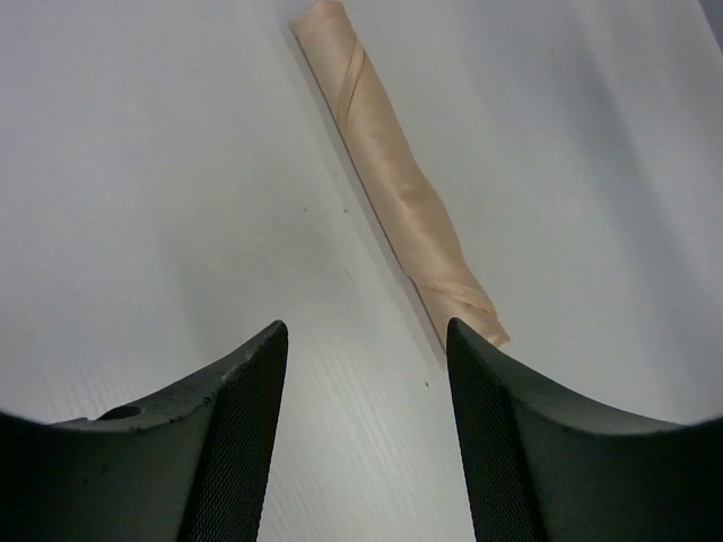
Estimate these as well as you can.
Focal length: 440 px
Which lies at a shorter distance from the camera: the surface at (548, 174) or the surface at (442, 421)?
the surface at (442, 421)

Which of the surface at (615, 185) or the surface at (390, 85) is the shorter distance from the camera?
the surface at (390, 85)

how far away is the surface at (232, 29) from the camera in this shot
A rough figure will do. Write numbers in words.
thirty-one centimetres

